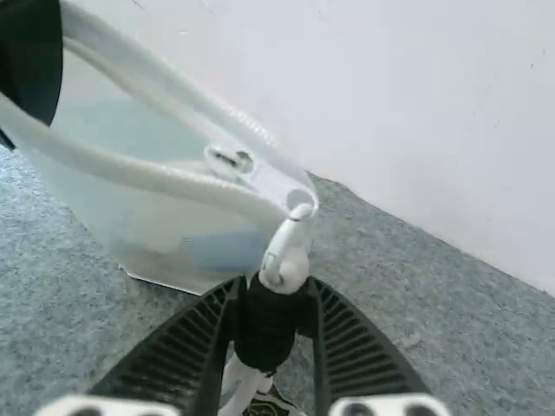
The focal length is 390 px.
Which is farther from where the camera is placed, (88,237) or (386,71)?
(386,71)

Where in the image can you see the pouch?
[130, 172]

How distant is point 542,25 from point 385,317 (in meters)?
0.260

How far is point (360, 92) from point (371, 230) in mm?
151

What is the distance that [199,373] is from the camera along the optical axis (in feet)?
0.285

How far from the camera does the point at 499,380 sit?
0.862ft

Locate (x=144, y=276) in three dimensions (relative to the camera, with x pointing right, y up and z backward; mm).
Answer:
(-101, -49, -280)

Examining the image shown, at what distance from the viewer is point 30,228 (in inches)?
12.74

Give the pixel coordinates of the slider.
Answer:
(298, 209)

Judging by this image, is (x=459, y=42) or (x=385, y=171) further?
(x=385, y=171)

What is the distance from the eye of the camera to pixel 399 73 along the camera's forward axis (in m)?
0.391

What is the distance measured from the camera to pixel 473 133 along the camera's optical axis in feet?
1.182

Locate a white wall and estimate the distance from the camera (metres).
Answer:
(415, 105), 0.388 metres

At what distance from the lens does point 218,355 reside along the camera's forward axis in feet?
0.325

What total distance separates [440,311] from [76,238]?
30.1cm

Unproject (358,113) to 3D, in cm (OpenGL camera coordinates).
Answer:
(8.0, 10.5, -43.0)

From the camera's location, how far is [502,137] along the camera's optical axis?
0.346 meters

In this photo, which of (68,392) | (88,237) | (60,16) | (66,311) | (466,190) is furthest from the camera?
(466,190)

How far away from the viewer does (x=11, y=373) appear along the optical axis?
21.4 centimetres

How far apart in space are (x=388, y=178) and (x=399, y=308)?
6.55 inches
